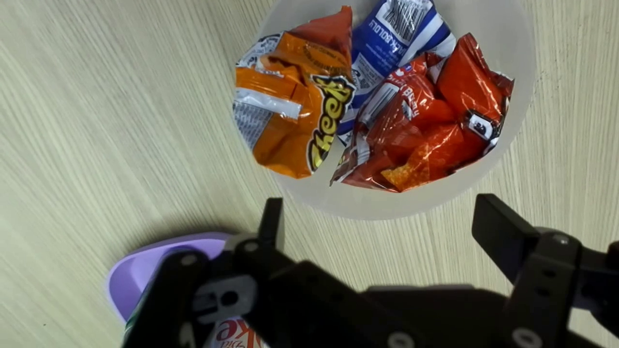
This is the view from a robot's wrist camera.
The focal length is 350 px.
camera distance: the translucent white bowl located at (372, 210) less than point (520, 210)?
Yes
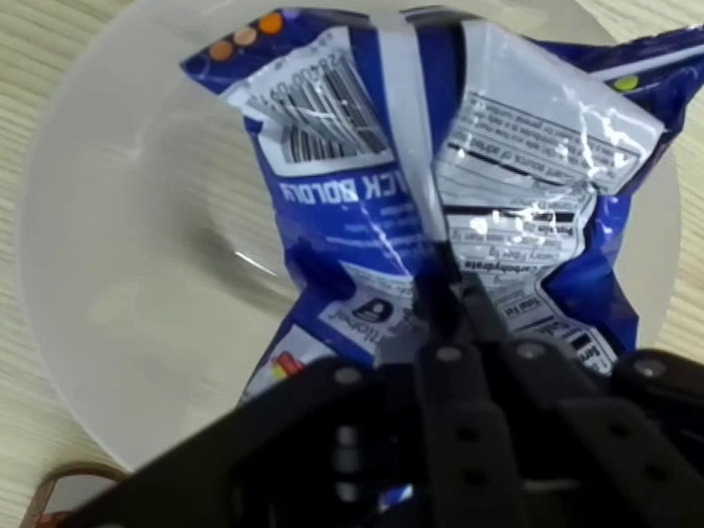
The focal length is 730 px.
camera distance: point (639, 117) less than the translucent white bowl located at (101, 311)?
Yes
